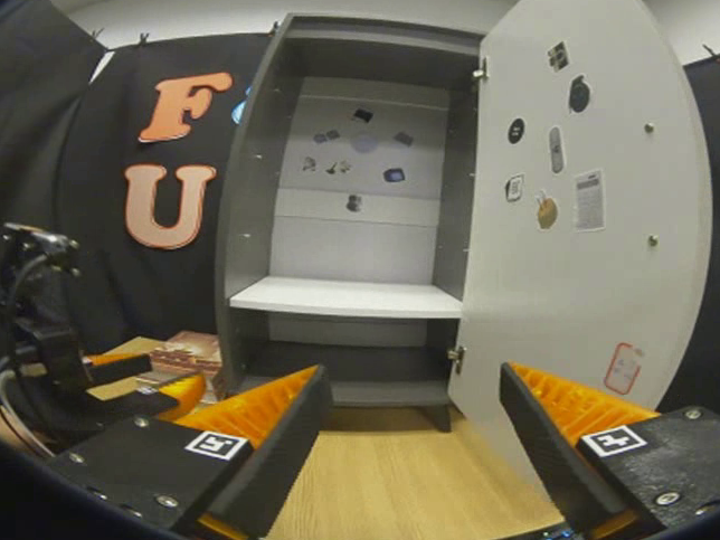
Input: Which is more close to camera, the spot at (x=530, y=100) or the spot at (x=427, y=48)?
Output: spot at (x=530, y=100)
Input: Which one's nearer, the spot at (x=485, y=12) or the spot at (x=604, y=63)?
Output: spot at (x=604, y=63)
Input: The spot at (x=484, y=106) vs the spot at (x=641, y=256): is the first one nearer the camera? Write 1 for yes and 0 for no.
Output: 0
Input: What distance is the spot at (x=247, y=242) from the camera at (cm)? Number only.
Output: 58.5
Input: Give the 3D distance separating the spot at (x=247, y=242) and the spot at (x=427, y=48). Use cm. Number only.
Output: 50.6
